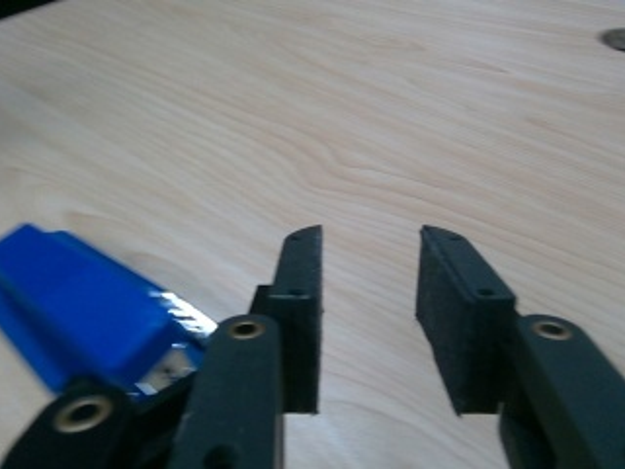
Q: Is the stapler near (83, 303) nearer to the camera than the spot at (370, 161), or the other way round?
A: the stapler near (83, 303)
B: the spot at (370, 161)
A: A
Q: From this vantage point, how far off is the spot at (602, 49)?
A: 12.6 inches
B: 6.7 inches
C: 23.5 inches
A: A
Q: Which is further into the scene, the spot at (506, 399) or the spot at (276, 200)?
A: the spot at (506, 399)
B: the spot at (276, 200)
A: B
Q: Work out how far the spot at (370, 161) is from the stapler near (83, 303).
A: 13.2 inches
B: 18.8 inches
C: 6.5 inches
D: 9.3 inches
A: C
